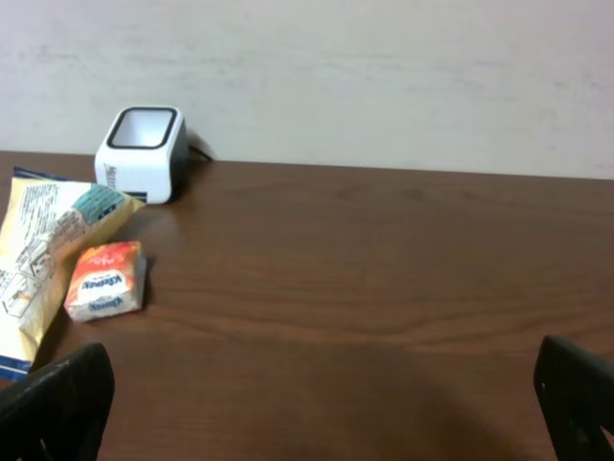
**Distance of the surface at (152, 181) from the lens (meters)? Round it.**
0.48 meters

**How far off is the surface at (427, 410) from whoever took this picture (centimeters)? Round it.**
27 centimeters

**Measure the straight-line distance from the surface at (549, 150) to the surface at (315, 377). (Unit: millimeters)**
481 millimeters

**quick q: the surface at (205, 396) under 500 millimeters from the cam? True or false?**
True

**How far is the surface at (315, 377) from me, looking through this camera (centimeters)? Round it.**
29 centimeters

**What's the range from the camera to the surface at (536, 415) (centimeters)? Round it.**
26 centimeters

